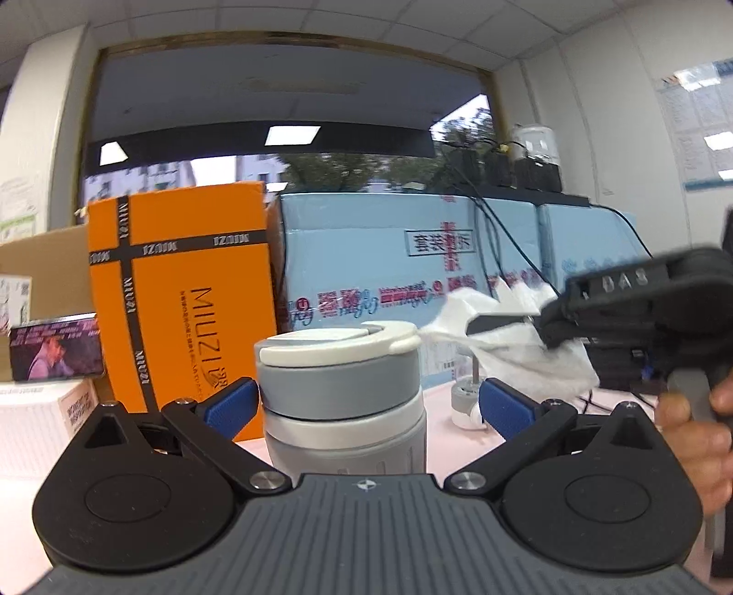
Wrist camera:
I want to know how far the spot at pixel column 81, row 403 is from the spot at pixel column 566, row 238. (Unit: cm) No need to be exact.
89

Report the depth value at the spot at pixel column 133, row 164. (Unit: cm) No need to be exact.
289

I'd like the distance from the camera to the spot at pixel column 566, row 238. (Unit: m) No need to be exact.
0.65

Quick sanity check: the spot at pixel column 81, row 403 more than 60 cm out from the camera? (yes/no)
No

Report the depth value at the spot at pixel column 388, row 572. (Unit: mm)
38

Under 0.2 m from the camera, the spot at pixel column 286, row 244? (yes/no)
No

